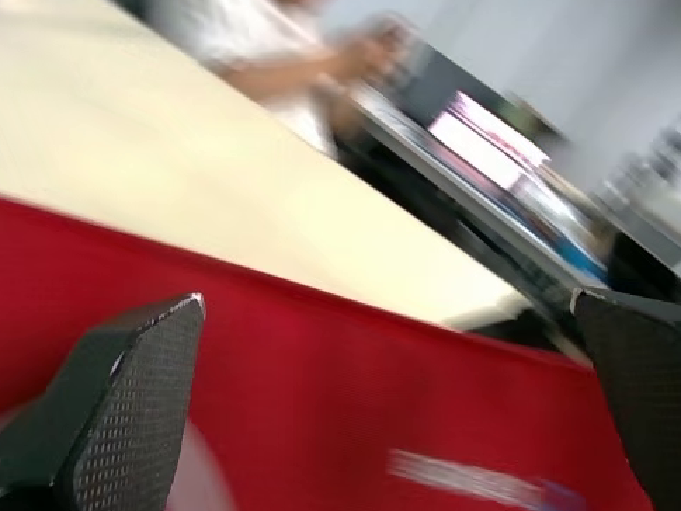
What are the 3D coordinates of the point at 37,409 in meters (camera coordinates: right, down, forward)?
(-0.034, 0.017, 0.062)

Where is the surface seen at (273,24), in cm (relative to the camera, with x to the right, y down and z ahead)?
(-11.6, -39.7, 94.7)

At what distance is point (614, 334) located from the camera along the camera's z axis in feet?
0.300

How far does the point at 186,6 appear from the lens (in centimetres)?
87.5

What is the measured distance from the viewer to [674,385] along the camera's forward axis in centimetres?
7.3

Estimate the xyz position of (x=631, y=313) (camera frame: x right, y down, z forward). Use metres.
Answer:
(0.045, 0.009, 0.085)

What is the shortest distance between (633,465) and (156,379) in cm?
7.4

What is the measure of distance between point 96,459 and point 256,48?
3.096ft

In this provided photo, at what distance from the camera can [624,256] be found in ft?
0.651

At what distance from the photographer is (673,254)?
18.4 cm

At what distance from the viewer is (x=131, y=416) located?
7.0 cm

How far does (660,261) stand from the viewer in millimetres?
185

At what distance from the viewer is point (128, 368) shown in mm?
69

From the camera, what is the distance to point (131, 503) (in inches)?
2.70
